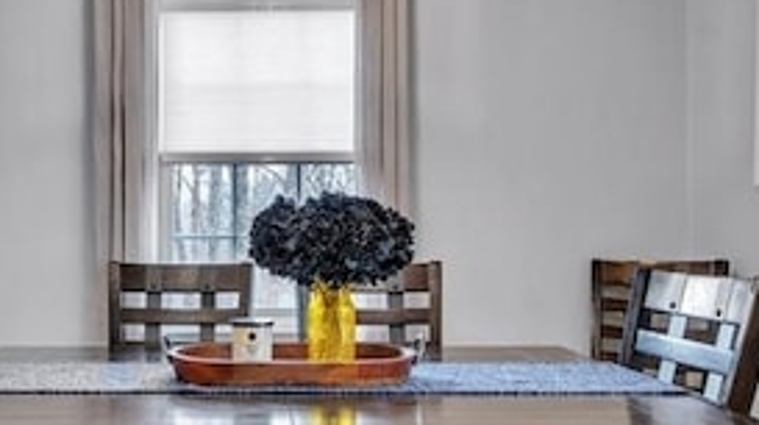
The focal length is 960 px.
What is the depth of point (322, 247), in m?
1.82
